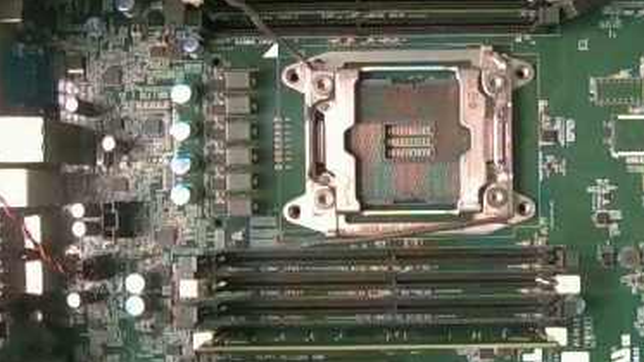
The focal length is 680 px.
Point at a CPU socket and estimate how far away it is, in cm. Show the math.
Location: (408, 137)
Opposite edges: (307, 143), (512, 141)
Span in the image = √((512 − 307)² + (143 − 141)²) = 205 px
Actual span ≈ 8.4 cm
Distance = focal length × actual span ÷ span in the image = 680 × 8.4 ÷ 205 = 27.9 cm
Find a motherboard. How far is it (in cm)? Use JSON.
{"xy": [373, 188], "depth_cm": 28.1}
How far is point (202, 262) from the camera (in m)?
0.270
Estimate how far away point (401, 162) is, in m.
0.281
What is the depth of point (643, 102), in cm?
28.4
